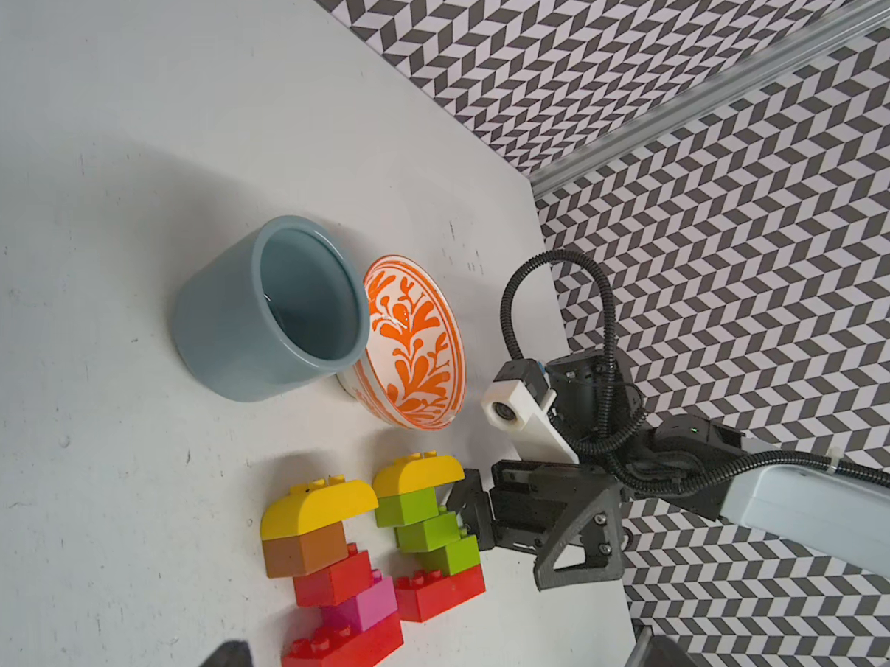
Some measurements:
The small square lime green brick located at (436, 531) appears at a camera distance of fourteen inches.
The distance separating the blue-grey cup from the fingertips is six inches.
The approach-axis offset between the TCP and the pink brick located at (372, 605) is six inches.
